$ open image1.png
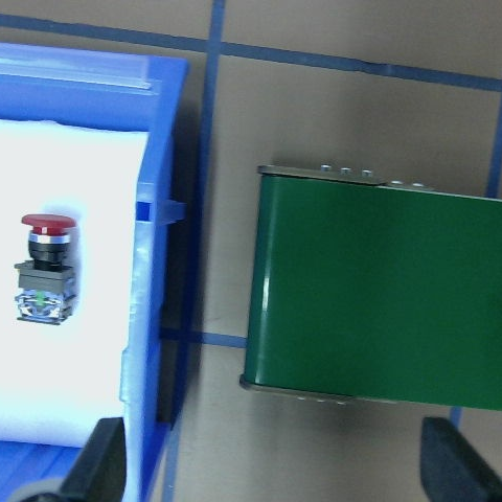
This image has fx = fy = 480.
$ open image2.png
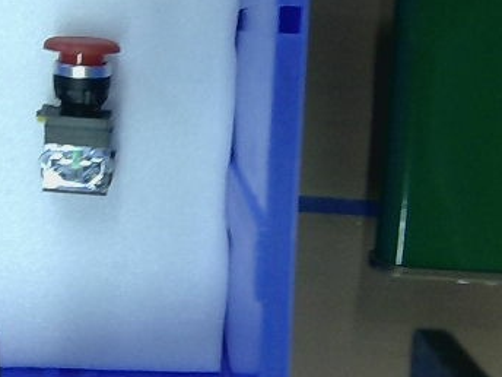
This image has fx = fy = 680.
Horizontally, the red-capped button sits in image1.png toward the left.
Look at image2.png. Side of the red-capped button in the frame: left.
